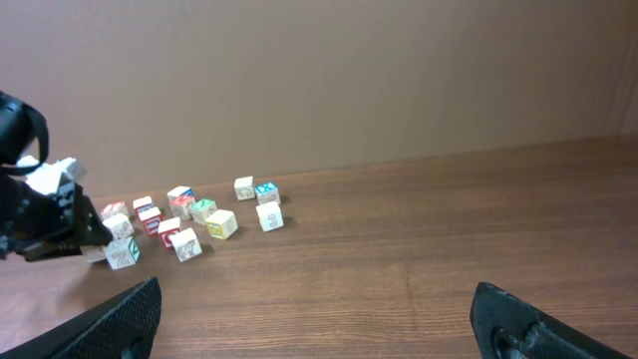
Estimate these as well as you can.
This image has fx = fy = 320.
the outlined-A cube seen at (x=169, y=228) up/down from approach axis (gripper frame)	down: 7.2in
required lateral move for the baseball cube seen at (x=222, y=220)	left
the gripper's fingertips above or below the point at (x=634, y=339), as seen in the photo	above
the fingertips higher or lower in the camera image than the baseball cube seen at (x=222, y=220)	lower
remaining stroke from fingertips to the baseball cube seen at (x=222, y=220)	12.7in
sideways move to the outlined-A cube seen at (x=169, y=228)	left: 8.3in
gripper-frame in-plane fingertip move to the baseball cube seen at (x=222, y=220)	left: 5.3in, down: 6.9in
